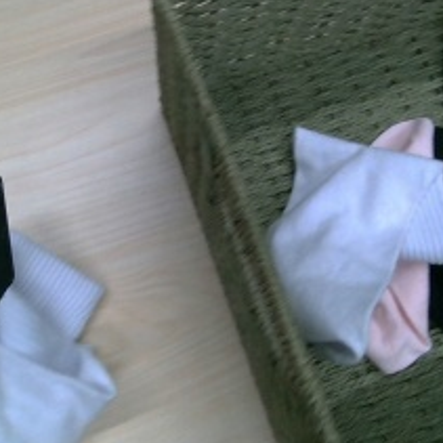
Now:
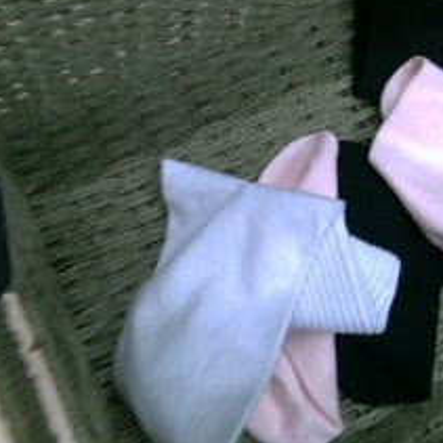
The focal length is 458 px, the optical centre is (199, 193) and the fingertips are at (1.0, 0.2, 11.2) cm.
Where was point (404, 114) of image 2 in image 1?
out of view
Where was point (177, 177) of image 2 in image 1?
[307, 141]
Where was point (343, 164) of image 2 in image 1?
[437, 143]
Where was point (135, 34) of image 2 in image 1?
[287, 29]
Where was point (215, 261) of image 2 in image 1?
[340, 201]
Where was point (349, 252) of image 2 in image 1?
out of view
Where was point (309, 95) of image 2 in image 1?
[408, 90]
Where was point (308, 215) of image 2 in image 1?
[417, 171]
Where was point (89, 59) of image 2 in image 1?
[253, 45]
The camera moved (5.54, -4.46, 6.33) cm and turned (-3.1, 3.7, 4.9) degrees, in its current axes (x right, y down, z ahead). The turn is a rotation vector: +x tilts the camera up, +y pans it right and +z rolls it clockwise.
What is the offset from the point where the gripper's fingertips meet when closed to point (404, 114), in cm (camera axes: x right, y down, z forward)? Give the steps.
In image 1: out of view, so can't triangulate
Depth: about 23.8 cm
Right of the camera = (x - centre x) * depth / focal length = (404 - 199) * 23.8 / 458 = 10.7 cm
Down from the camera = (y - centre y) * depth / focal length = (114 - 193) * 23.8 / 458 = -4.1 cm
From the fingertips = (right, down, depth) - fingertips = (10.7, -4.1, 23.8) - (1.0, 0.2, 11.2) = (9.7, -4.3, 12.6) cm
If I closed now, would that point be between the fingertips? no
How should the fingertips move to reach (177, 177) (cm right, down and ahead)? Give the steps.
In image 1: (307, 141)
Lens distortion: small
With the camera's turn undone = (307, 141) rotated by (3.1, -3.7, -4.9) degrees = (271, 109)
Disparity in x = 271 - 177 = 94 px
Pixels from centre = 271 - 199 = 72 px
Depth = (focal length * move right - pixels from centre * move ahead) / disparity = (458 * 5.54 - 72 * 6.33) / 94 = (2537.32 - 455.76) / 94 = 2081.56 / 94 = 22.1 cm
Right of the camera = (x - centre x) * depth / focal length = (177 - 199) * 22.1 / 458 = -1.1 cm
Down from the camera = (y - centre y) * depth / focal length = (177 - 193) * 22.1 / 458 = -0.8 cm
From the fingertips = (right, down, depth) - fingertips = (-1.1, -0.8, 22.1) - (1.0, 0.2, 11.2) = (-2.1, -1.0, 10.9) cm
If I closed now, would that point be between the fingertips? no
